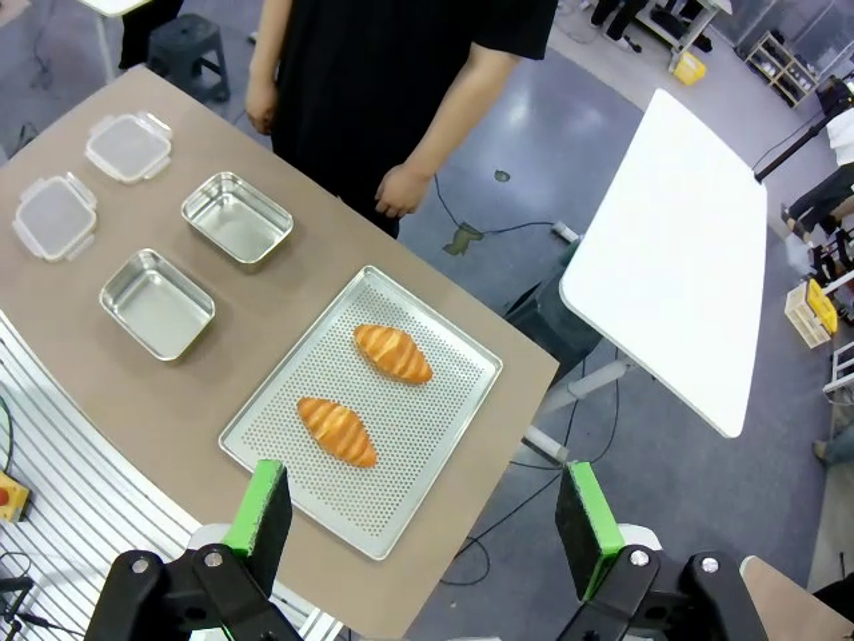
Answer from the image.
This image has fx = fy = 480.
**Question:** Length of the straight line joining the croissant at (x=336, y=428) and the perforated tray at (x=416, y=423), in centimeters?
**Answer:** approx 14.5 centimeters

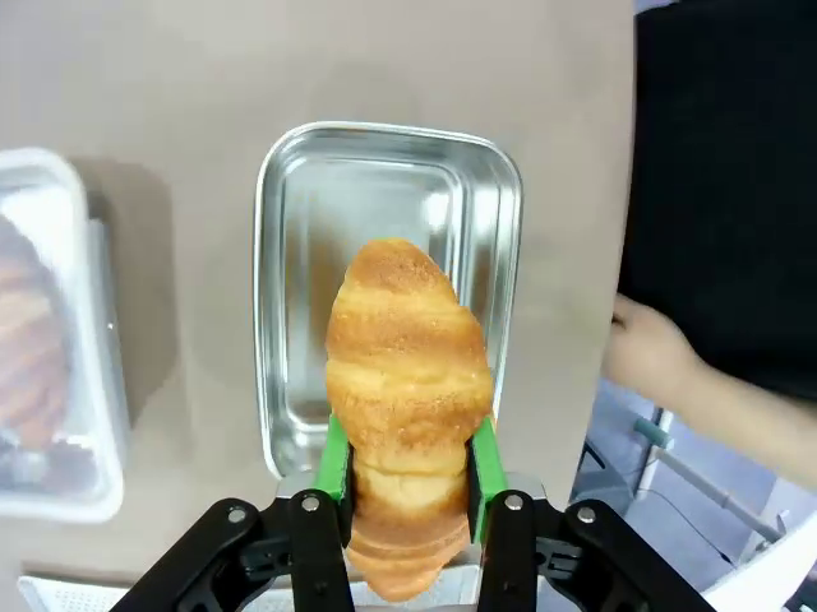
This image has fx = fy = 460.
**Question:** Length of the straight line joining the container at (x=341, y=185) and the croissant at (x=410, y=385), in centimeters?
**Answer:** approx 16.1 centimeters

